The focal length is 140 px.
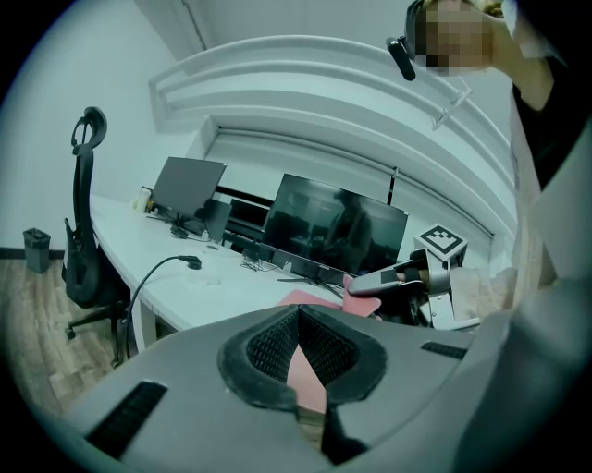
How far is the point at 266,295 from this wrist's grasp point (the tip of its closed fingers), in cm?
32.1

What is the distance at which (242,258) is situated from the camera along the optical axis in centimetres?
69.5

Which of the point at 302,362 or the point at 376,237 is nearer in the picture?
the point at 302,362

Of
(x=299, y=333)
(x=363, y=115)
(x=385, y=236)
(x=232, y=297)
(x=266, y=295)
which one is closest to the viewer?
(x=299, y=333)

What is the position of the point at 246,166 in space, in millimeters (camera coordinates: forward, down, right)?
(1113, -606, -441)

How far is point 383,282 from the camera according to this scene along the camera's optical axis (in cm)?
16.9

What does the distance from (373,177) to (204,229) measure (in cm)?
131.2

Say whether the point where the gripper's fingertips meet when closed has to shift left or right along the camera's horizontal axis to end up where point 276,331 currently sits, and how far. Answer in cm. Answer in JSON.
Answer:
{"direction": "left", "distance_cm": 2.1}

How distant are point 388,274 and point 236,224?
3.824 feet

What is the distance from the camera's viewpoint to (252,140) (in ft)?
3.710

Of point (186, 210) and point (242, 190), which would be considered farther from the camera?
point (242, 190)

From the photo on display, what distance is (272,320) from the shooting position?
81mm

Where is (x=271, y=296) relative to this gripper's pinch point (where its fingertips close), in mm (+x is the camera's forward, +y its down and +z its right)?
(286, 130, -84)

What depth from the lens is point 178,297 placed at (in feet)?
0.697

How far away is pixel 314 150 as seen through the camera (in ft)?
3.542

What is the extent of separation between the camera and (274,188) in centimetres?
108.0

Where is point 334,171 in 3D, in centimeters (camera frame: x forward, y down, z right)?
(105.3, -52.3, 30.6)

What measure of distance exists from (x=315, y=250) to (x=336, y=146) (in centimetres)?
96.8

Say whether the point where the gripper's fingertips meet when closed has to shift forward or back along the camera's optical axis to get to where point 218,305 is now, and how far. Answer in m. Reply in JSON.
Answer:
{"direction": "forward", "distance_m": 0.145}

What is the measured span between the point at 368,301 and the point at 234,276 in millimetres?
407

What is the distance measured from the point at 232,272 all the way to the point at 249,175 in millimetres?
929

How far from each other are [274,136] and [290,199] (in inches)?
34.45

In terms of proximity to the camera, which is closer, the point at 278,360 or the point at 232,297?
the point at 278,360

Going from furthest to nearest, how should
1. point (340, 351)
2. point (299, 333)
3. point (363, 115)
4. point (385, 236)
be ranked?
point (363, 115)
point (385, 236)
point (299, 333)
point (340, 351)

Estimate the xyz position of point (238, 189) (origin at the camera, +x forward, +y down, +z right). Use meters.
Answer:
(1.102, -0.389, -0.497)

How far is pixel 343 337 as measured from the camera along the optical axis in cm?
6.3

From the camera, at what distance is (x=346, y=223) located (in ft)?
1.915
